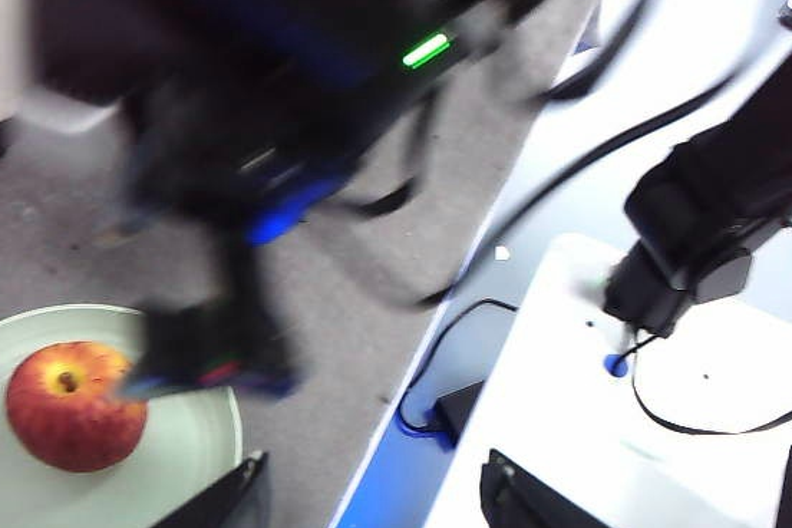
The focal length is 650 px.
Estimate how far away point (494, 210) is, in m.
0.55
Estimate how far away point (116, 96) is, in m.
0.19
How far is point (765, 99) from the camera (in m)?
0.33
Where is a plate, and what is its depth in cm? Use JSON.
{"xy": [5, 522], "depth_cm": 38.3}
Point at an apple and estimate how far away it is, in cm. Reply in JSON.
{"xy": [66, 412], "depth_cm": 35.1}
